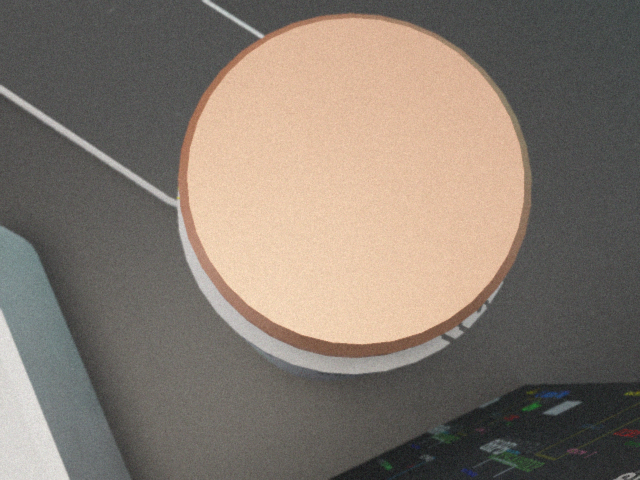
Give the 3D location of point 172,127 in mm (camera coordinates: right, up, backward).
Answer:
(-57, 44, -297)

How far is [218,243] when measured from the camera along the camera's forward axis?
142 millimetres

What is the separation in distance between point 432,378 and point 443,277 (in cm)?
15.6

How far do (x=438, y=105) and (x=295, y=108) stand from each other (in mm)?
28

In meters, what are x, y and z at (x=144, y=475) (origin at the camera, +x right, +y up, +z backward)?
(-0.064, -0.086, -0.280)

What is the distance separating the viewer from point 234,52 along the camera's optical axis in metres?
0.304

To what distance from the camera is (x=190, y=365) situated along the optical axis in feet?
0.944

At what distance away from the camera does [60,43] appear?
0.302 meters

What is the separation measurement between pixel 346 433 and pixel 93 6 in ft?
0.640

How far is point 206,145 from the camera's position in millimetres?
145

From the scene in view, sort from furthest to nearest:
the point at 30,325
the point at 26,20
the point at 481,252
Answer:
the point at 26,20, the point at 30,325, the point at 481,252

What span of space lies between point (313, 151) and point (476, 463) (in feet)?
0.298

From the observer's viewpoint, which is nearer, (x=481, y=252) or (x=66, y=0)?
(x=481, y=252)

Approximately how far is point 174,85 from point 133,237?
0.203 feet

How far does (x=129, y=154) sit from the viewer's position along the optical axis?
29.4cm

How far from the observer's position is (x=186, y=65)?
0.302 meters

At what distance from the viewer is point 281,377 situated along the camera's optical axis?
288mm

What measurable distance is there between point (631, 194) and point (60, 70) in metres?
0.232

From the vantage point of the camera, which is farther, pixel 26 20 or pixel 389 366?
pixel 26 20

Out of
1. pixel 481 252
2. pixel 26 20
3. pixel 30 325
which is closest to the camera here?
pixel 481 252

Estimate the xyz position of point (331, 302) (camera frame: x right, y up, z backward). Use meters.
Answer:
(0.002, -0.011, -0.140)

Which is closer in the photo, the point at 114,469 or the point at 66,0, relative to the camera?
the point at 114,469

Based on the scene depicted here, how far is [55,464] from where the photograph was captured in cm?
21.6
